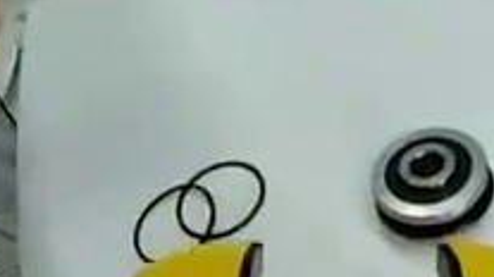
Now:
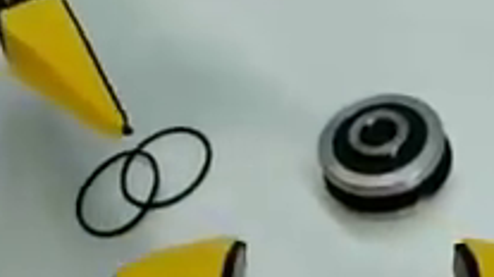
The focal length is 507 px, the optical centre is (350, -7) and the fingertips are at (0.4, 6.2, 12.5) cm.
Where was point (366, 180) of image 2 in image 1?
[415, 209]
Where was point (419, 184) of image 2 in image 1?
[464, 212]
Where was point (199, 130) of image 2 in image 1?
[251, 164]
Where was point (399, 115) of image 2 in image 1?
[446, 149]
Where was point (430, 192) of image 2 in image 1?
[474, 219]
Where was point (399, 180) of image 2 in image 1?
[447, 209]
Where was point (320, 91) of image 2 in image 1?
[364, 121]
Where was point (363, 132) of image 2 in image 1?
[413, 164]
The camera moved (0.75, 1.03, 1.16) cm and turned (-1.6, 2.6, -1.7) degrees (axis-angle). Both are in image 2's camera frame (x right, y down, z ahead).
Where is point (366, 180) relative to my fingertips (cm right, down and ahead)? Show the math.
Match in image 1: (415, 209)
Lens distortion: too large to triangulate
Depth ≈ 14.7 cm
Right of the camera ≈ 0.5 cm
Down from the camera ≈ 5.7 cm
Offset = (right, down, depth) − fingertips = (0.5, 5.7, 14.7) − (0.4, 6.2, 12.5) = (0.1, -0.5, 2.2) cm
If I closed now, would that point be between the fingertips? no
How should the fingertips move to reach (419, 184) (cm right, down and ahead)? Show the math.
Match in image 1: (464, 212)
Lens distortion: too large to triangulate
Depth ≈ 14.5 cm
Right of the camera ≈ 2.1 cm
Down from the camera ≈ 5.8 cm
Offset = (right, down, depth) − fingertips = (2.1, 5.8, 14.5) − (0.4, 6.2, 12.5) = (1.7, -0.4, 2.0) cm
If I closed now, would that point be between the fingertips? no
